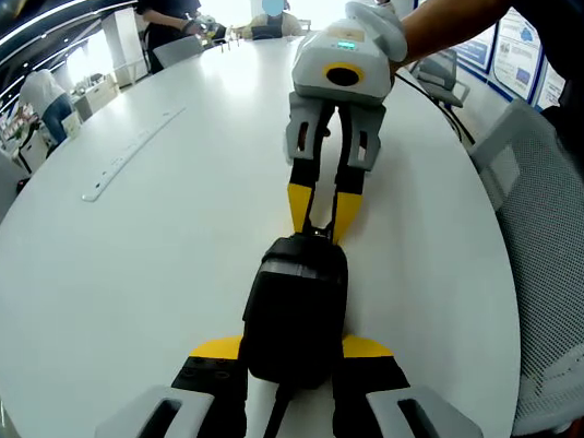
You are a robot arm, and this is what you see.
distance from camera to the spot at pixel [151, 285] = 7 inches.
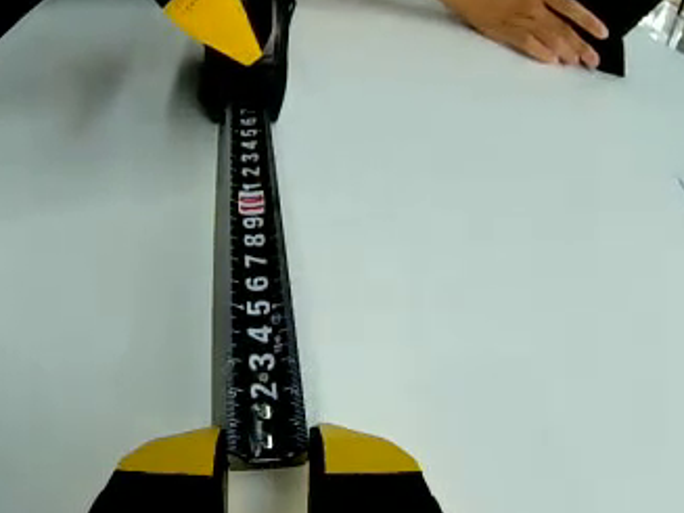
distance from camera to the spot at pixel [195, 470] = 3 inches.
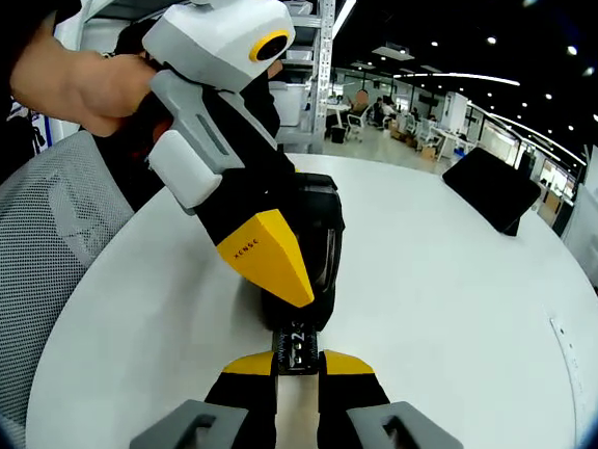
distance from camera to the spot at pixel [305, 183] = 4 inches.
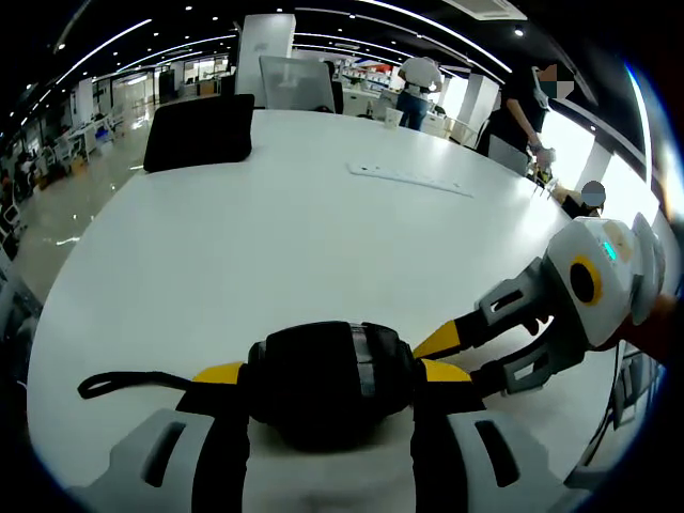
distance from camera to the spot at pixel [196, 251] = 8 inches.
